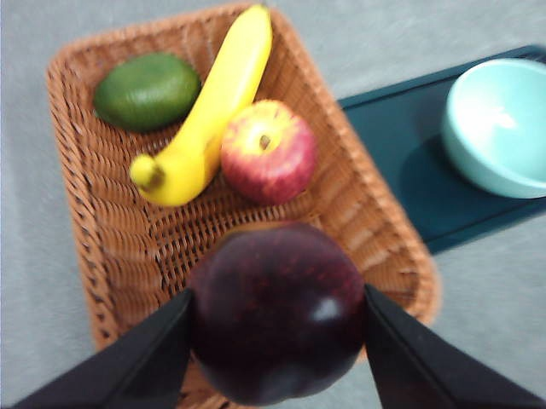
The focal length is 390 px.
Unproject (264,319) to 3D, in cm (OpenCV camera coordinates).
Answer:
(-0.4, 3.0, 10.2)

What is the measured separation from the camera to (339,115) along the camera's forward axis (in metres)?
0.29

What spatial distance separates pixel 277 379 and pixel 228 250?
0.04 m

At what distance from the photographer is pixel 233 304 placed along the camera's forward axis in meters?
0.10

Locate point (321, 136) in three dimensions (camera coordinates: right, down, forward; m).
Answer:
(0.032, -0.052, 0.294)

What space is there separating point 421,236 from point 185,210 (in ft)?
0.62

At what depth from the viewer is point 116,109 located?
11.91 inches

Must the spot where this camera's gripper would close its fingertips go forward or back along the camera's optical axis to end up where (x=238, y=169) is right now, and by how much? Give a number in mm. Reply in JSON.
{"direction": "forward", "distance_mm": 136}

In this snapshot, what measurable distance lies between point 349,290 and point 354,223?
16.9 centimetres

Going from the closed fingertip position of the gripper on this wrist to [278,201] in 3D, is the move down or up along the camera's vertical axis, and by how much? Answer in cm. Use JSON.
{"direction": "up", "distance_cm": 3.2}

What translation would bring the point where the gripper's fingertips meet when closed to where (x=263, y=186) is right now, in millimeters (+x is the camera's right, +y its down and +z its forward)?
(-12, -42, 133)

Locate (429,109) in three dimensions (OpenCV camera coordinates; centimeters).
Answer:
(14.3, -9.2, 37.2)

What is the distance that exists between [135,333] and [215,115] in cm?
21.8

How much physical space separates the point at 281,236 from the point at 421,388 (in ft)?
0.18

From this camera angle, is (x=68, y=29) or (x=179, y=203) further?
(x=68, y=29)

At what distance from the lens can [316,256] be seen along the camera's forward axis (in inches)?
4.49

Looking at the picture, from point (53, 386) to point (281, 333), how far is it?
0.05 m

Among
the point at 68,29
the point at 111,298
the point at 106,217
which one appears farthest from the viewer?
the point at 68,29

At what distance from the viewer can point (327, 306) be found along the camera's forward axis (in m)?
0.10

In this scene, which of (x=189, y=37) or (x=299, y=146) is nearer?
(x=299, y=146)

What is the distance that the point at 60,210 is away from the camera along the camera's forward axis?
0.31 meters

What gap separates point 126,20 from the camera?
0.41m

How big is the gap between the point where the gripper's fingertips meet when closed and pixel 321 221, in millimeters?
186

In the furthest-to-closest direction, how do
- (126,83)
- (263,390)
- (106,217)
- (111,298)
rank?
(126,83)
(106,217)
(111,298)
(263,390)

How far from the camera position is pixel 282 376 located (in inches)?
4.01

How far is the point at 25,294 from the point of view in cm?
28.4
